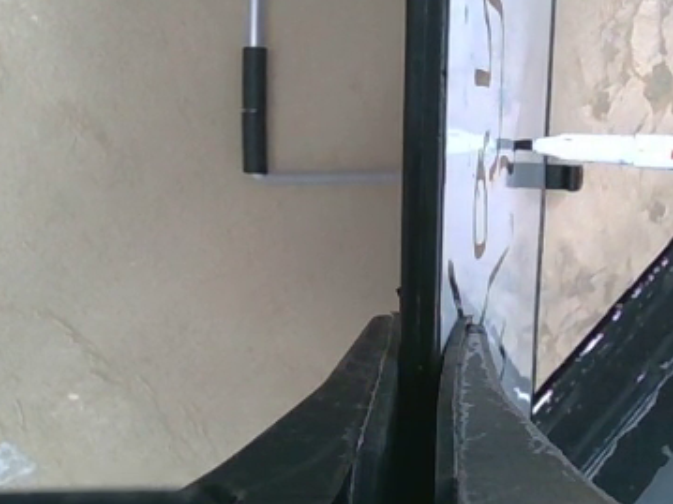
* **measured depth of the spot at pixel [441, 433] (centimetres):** 9.5
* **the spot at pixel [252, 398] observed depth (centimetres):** 38.0
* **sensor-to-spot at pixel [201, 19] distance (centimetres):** 33.6
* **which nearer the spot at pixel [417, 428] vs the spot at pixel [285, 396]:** spot at pixel [417, 428]
